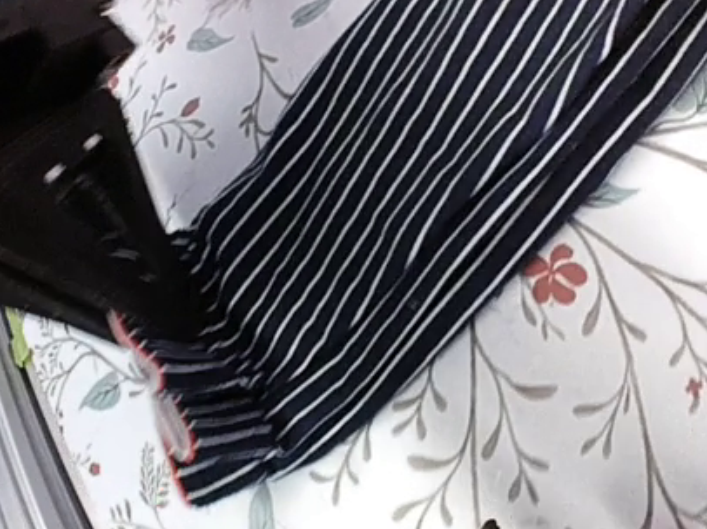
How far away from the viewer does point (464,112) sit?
0.151 m

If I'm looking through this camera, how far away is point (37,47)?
0.123 m

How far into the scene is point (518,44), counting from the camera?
0.145 m

